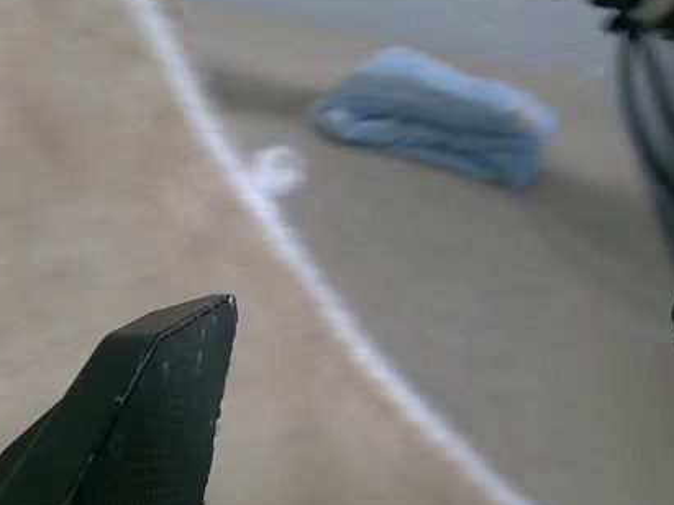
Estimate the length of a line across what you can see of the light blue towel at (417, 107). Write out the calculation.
Actual size ≈ 14.1 cm
Edges: (339, 86), (544, 141)
Apparent size = √((544 − 339)² + (141 − 86)²) = 212 px
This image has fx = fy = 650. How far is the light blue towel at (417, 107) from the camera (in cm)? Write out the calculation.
Depth = focal length × actual size ÷ apparent size = 650 × 14.1 ÷ 212 = 43.2 cm
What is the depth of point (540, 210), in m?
0.391
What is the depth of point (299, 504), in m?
0.193
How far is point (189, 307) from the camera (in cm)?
9.4
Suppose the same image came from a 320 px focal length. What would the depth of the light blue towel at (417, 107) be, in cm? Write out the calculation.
Depth = focal length × actual size ÷ apparent size = 320 × 14.1 ÷ 212 = 21.3 cm
